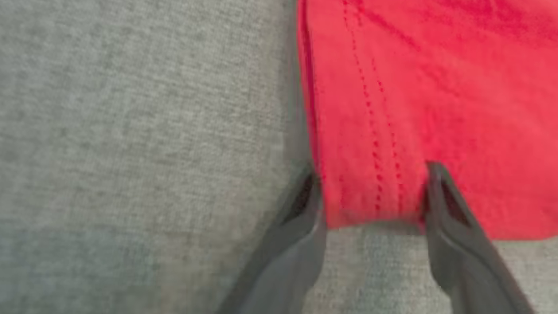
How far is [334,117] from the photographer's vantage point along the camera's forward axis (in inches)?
3.91

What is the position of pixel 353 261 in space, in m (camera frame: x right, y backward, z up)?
(0.019, -0.098, -0.027)

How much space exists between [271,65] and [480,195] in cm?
7.2

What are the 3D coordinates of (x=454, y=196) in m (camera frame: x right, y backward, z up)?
(0.041, -0.085, -0.009)

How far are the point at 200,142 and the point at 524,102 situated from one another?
0.350 feet

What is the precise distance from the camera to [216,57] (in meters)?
0.099

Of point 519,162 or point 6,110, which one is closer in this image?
point 6,110

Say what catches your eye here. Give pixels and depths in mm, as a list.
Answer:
- red jersey (532,101): 121 mm

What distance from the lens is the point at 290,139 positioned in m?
0.101

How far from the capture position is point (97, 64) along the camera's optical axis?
0.092 meters

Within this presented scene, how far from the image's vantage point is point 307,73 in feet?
0.340

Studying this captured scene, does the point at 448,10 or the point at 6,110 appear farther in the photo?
the point at 448,10

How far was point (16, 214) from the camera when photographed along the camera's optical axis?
0.083m

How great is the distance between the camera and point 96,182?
8.8cm

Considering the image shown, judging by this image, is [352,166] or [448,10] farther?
[448,10]

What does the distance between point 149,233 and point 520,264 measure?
0.107 meters

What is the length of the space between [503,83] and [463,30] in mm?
23

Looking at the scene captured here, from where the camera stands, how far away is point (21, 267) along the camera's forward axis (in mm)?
82
